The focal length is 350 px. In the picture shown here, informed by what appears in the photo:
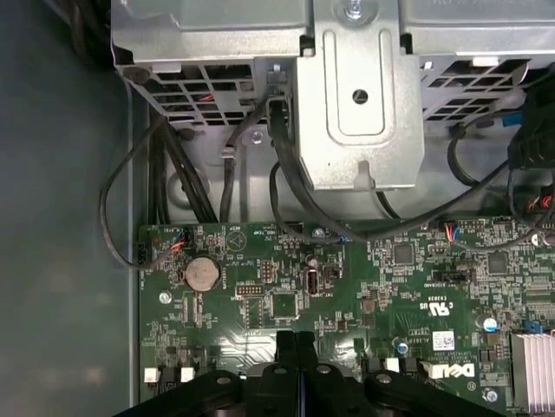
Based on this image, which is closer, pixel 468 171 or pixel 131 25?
pixel 131 25

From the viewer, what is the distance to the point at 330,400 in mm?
88

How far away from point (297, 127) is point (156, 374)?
0.510 feet

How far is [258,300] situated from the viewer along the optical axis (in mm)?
209

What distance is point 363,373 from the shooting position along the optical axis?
20.5cm

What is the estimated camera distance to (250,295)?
0.21 meters

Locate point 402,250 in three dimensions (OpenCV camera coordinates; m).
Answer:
(0.078, 0.023, 0.210)

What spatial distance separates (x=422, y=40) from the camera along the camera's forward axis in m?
0.14

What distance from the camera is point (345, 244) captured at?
0.693ft

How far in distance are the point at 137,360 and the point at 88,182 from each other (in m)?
0.11

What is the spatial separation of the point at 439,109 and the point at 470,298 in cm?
11.5

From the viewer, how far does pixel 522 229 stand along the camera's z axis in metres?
0.21

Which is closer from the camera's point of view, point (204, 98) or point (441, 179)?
point (204, 98)

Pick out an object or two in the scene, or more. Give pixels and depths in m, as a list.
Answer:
- metal drive cage (361,96): 0.136 m

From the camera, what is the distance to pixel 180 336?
0.21 metres

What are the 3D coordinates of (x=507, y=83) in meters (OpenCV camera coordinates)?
(0.114, -0.063, 0.167)

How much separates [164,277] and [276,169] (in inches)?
3.76

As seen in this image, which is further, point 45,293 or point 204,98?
point 204,98
